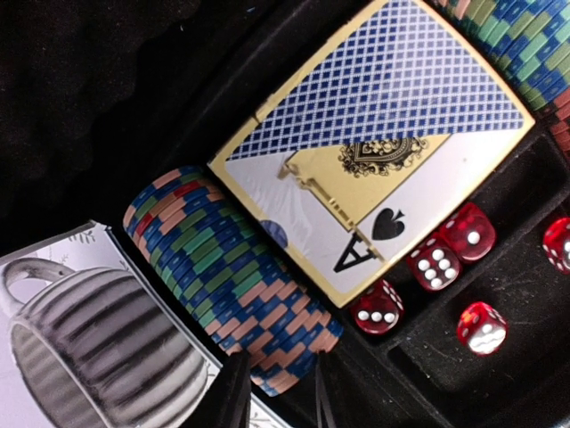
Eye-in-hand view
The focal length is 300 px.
Input: what is distance of the boxed card deck at (375, 134) to the camera
Use a full sentence.
Output: The depth of the boxed card deck at (375, 134) is 85 mm.
Input: Now find how far the point at (168, 101) is from the boxed card deck at (375, 134). Use a full sentence.
Output: distance from the boxed card deck at (375, 134) to the point at (168, 101) is roughly 66 mm
Input: I need to know which is nearer the camera, the point at (168, 170) or the point at (197, 375). Use a full sentence.
Output: Between the point at (168, 170) and the point at (197, 375), the one that comes first in depth is the point at (168, 170).
